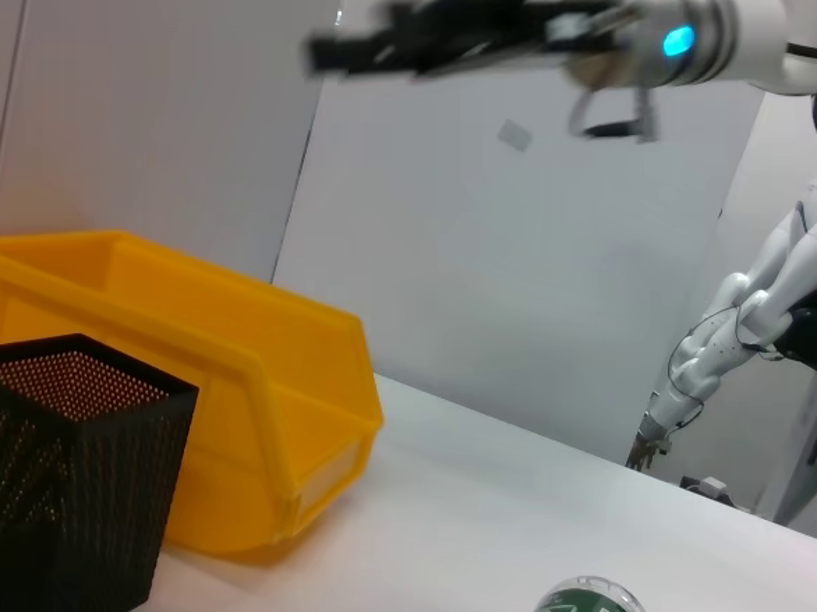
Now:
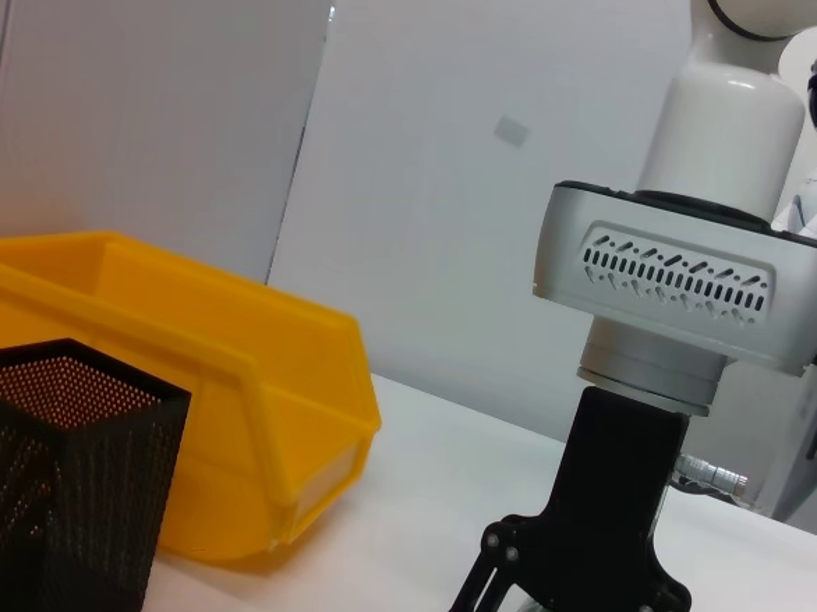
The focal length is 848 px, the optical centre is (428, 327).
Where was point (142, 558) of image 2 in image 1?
[149, 548]
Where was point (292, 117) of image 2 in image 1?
[298, 120]
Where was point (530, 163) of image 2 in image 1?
[533, 167]
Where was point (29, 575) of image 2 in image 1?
[40, 562]
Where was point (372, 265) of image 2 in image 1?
[376, 267]
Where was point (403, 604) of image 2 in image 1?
[403, 598]
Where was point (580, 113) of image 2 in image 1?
[583, 118]
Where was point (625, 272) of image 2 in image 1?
moved
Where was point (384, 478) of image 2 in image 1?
[385, 476]
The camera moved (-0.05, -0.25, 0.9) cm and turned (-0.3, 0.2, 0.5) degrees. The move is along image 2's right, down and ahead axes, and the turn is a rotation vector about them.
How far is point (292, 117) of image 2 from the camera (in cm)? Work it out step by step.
Same point in image 1: (298, 120)
Lens distortion: small
Corrected for the turn = (298, 120) rotated by (0.3, -0.2, -0.5) degrees = (293, 116)
Parallax in x = 293 - 292 = 1 px, too small to triangulate
Estimated depth ≈ 80.2 cm
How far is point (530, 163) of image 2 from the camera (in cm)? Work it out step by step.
Same point in image 1: (533, 167)
Lens distortion: small
Corrected for the turn = (533, 167) rotated by (0.3, -0.2, -0.5) degrees = (529, 162)
Parallax in x = 529 - 530 = -1 px, too small to triangulate
Estimated depth ≈ 79.9 cm
